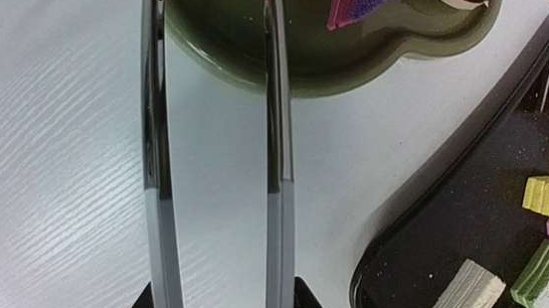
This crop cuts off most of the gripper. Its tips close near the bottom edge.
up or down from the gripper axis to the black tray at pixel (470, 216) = down
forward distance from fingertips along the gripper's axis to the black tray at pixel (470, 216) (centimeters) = 9
